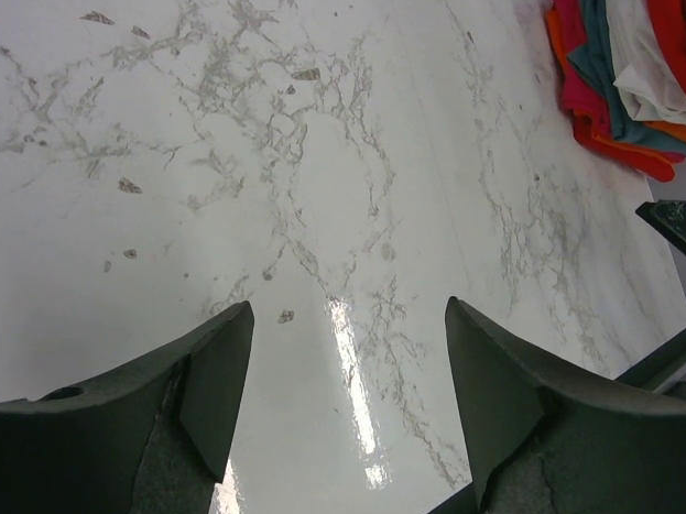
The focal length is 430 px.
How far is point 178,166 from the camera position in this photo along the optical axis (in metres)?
0.228

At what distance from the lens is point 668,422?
4.4cm

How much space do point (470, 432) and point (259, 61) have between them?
9.87 inches

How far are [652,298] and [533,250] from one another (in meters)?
0.283

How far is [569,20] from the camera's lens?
534mm

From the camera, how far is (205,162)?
238mm

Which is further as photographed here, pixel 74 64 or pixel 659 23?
pixel 659 23

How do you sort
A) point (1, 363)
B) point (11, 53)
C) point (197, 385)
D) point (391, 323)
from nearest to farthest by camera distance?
point (197, 385)
point (1, 363)
point (11, 53)
point (391, 323)

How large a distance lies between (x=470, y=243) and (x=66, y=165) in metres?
0.285

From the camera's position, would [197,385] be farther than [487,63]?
No

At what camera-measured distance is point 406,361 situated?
288 millimetres

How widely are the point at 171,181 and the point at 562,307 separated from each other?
1.235ft

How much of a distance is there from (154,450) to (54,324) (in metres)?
0.136

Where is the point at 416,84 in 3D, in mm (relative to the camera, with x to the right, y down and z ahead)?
(64, -149, 369)

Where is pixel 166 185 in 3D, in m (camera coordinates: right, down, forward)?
(-0.090, -0.037, 0.222)

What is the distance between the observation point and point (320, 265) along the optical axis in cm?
26.6

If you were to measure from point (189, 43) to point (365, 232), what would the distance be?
15.6cm

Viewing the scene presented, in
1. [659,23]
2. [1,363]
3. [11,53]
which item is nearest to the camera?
[1,363]

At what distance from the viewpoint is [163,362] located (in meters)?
0.091

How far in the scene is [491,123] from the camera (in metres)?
0.427

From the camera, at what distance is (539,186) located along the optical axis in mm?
454

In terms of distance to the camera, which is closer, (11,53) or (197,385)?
(197,385)

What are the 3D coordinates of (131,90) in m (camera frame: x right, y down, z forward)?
(-0.109, -0.086, 0.223)
